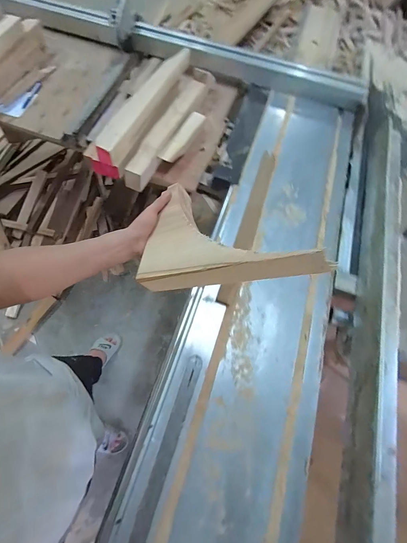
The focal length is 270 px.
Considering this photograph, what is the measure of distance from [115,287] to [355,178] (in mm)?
1161

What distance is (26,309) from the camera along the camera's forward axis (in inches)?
51.38

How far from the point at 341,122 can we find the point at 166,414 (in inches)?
43.25

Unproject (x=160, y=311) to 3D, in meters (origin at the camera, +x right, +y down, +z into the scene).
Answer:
(-0.252, 0.219, 1.458)

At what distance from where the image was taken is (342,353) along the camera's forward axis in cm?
70.3

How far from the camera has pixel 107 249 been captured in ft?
1.408

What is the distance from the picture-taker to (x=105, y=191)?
1.709 meters

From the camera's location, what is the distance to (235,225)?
0.786 m

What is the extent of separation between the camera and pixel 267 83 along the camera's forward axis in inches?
43.55

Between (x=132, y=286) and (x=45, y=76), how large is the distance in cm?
99.0

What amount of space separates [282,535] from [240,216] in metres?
0.691

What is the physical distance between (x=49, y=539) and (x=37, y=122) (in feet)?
3.406

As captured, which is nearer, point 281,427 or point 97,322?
point 281,427

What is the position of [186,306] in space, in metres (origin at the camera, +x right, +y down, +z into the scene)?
(-0.047, 0.083, 0.628)

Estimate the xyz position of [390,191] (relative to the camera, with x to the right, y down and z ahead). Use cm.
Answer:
(50.3, -22.0, 85.4)

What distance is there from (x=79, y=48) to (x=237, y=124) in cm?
76.2

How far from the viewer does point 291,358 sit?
0.623 m

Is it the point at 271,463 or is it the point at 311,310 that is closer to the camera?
the point at 271,463

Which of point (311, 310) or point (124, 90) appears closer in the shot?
point (311, 310)

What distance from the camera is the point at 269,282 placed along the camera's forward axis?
69.3 centimetres

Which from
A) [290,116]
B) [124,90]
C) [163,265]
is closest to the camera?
[163,265]

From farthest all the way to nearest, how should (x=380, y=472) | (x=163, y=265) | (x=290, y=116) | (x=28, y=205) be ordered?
1. (x=28, y=205)
2. (x=290, y=116)
3. (x=380, y=472)
4. (x=163, y=265)

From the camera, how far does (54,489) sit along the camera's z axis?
288 millimetres
